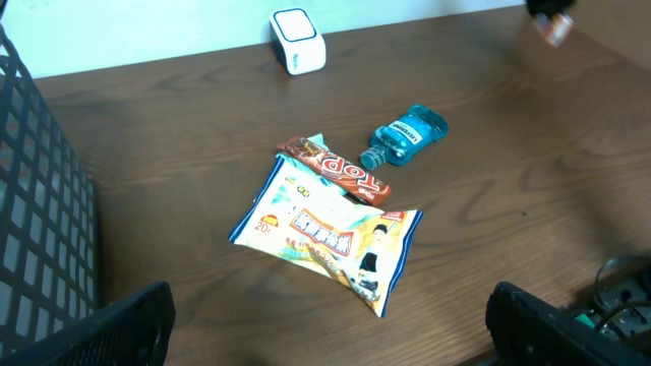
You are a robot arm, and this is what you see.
Question: The packet at pixel [329, 164]: how far in front of the fingers, along the direction the hand points? (in cm) Round it.
Answer: 38 cm

Question: Would the gripper have to move left or right to meet the snack bag at pixel [338, 237]?
Answer: Right

Question: Tell me how far into the scene the snack bag at pixel [338, 237] sits, measured from the camera. (in cm) Round it.
Answer: 42 cm

